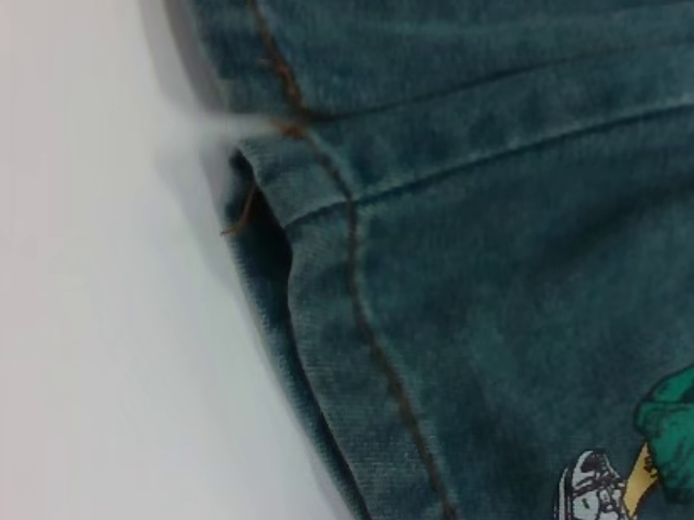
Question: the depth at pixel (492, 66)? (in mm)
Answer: about 232 mm

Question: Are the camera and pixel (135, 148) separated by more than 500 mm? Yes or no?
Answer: no

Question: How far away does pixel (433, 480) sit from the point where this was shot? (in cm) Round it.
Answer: about 20 cm

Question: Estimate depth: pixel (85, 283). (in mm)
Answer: about 190 mm

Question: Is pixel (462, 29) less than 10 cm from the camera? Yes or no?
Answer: no

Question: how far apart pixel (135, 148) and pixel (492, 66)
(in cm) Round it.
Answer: about 8 cm

